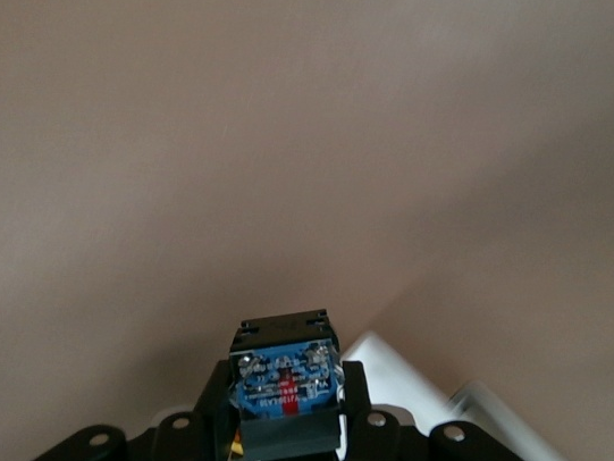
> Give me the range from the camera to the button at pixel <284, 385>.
138 millimetres.
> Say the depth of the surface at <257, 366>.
139 millimetres.
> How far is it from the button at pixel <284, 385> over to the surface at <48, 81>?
287 millimetres.
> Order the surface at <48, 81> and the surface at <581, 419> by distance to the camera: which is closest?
The surface at <48, 81>.
